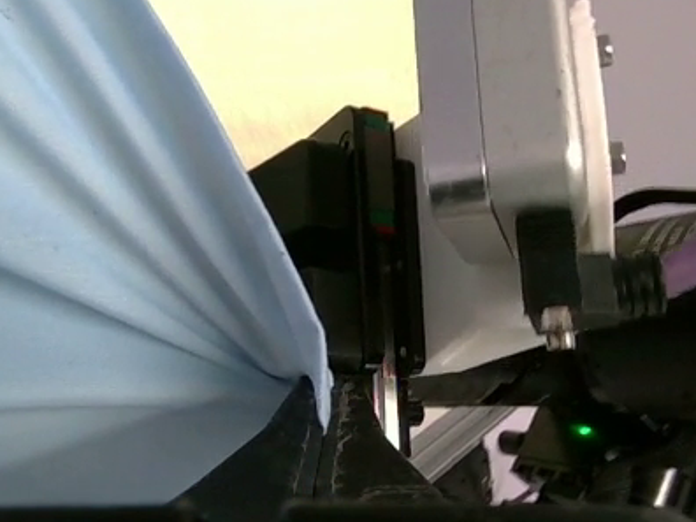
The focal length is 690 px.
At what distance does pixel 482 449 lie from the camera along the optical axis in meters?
0.703

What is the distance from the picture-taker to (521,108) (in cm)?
10.3

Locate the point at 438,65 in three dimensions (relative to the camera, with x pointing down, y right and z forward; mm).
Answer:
(-30, 14, 110)

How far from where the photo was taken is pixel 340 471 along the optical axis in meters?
0.089

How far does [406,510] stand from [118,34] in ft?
0.384

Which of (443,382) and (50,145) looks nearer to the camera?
(50,145)

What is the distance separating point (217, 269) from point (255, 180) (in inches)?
1.12

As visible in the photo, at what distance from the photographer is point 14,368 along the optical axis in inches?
5.23

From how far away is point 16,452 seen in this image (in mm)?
132

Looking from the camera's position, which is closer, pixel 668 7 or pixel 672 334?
pixel 672 334

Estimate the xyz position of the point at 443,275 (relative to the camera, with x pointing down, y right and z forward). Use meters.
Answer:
(0.003, 0.021, 0.148)

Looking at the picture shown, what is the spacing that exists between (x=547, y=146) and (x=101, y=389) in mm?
96

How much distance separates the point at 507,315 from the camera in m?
0.132

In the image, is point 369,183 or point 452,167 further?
point 369,183

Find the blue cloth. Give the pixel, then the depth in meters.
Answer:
(4, 238), 0.129 meters

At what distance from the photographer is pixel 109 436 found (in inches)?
5.35

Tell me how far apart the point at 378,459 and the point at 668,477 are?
0.174 m

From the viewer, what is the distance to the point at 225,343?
0.146 meters
